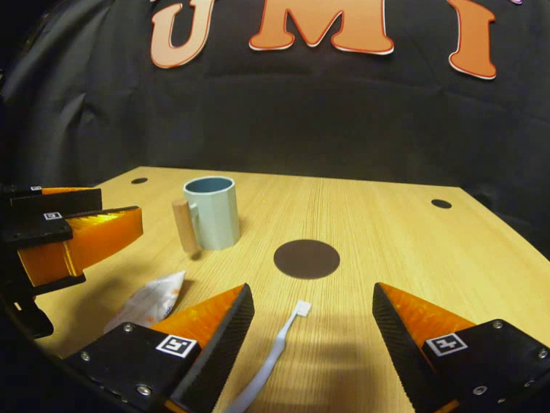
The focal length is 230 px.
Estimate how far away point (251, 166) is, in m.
0.630
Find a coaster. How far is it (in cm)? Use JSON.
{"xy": [307, 260], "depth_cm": 28.5}
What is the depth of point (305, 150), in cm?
58.6
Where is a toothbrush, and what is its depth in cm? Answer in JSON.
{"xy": [269, 363], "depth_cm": 13.9}
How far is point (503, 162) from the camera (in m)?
0.486
